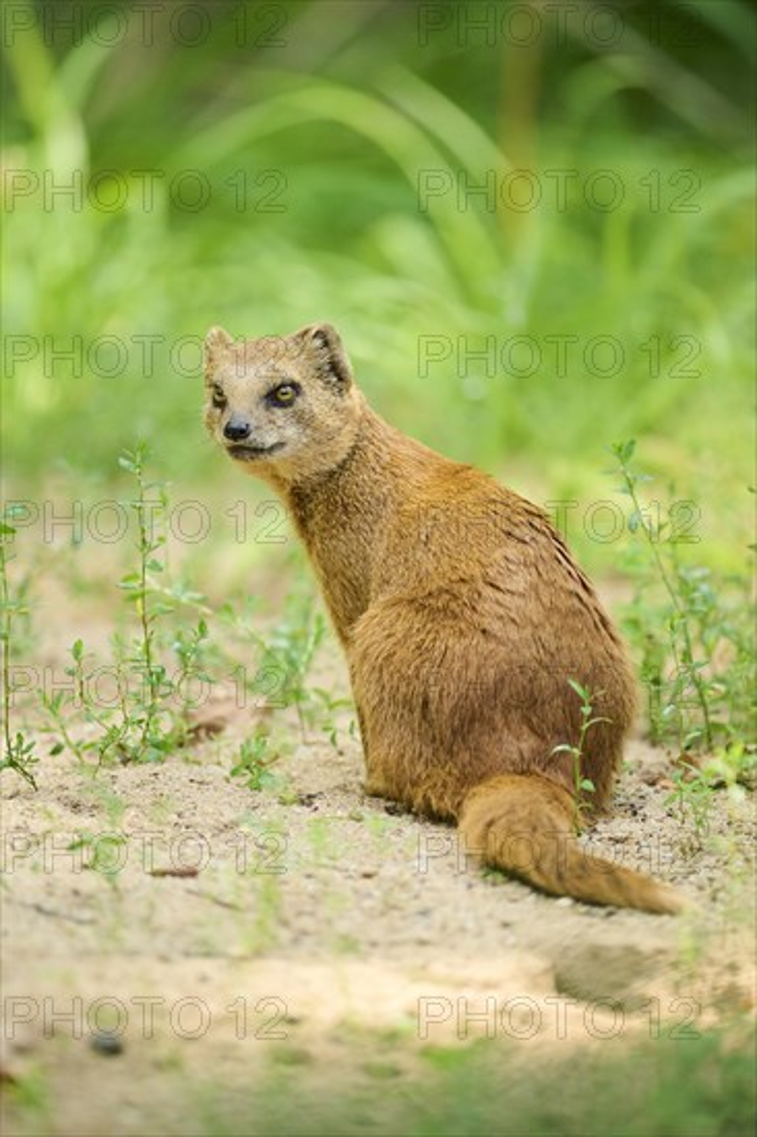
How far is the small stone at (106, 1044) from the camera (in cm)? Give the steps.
Edges: (89, 1045), (124, 1045)
True size: about 5.9 cm
Size in the image = 124 - 89 = 35 px
Focal length: about 3590 px
Distance = focal length * true size / size in the image = 3590 * 5.9 / 35 = 605.2 cm
